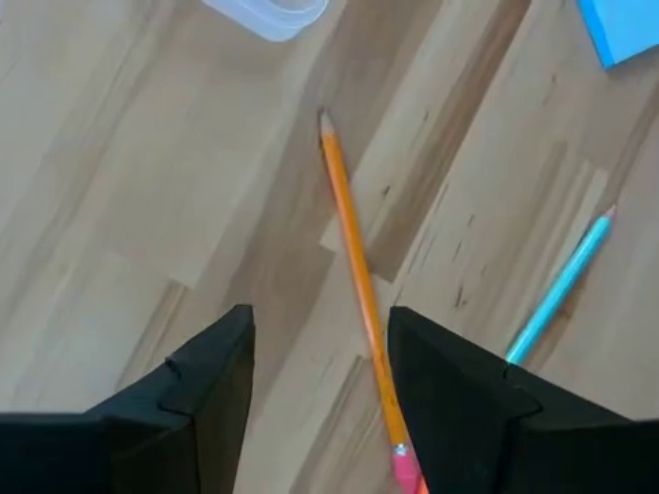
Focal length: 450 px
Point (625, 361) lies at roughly 27.4 cm from the camera.
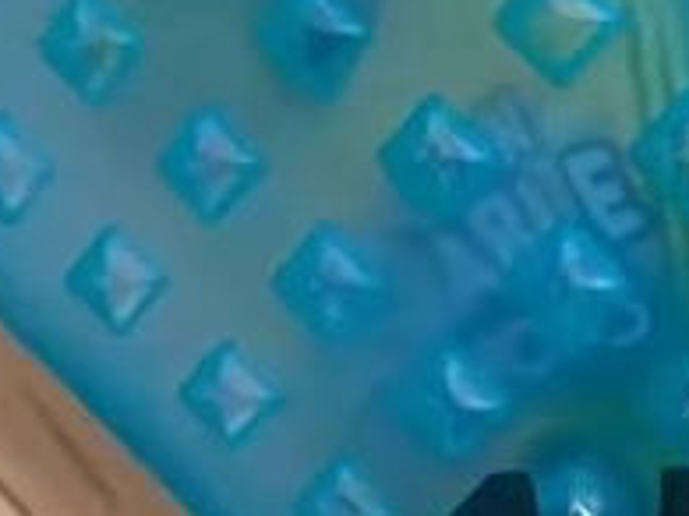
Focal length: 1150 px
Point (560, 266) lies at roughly 12.1 cm from the camera.
